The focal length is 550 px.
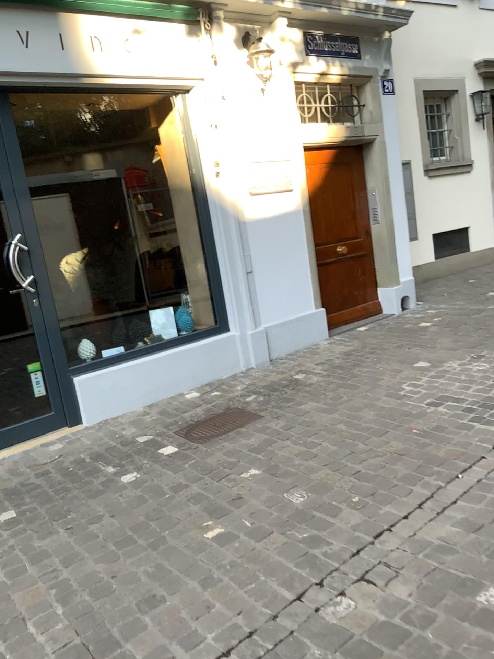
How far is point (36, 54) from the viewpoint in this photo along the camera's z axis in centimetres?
357

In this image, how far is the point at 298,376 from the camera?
13.9 ft

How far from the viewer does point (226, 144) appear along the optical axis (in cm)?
451

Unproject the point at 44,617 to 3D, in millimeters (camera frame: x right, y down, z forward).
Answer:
(-724, 1059, 1970)

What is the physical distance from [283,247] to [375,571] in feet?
11.1

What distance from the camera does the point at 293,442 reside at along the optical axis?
122 inches

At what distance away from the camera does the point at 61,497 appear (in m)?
2.86

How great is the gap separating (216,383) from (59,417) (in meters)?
1.22

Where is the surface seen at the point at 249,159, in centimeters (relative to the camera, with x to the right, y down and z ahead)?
(3, -138, 465)

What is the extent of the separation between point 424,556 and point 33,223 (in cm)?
321

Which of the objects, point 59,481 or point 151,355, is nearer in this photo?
point 59,481

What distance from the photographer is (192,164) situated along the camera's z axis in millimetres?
4773

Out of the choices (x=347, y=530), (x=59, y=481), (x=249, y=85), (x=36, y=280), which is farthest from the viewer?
(x=249, y=85)

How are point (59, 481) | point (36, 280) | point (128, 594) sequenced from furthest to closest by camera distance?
1. point (36, 280)
2. point (59, 481)
3. point (128, 594)

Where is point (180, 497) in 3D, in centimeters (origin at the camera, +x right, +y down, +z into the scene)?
(-32, 85, 269)

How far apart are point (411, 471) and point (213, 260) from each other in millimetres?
2688

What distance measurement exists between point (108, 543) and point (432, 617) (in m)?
1.35

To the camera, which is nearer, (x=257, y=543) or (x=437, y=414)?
(x=257, y=543)

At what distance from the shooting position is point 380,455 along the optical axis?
9.09ft

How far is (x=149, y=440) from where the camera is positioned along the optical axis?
3.45 metres

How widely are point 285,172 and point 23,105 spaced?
2.20 meters

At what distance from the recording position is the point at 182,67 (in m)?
4.23

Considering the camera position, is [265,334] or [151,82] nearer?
[151,82]
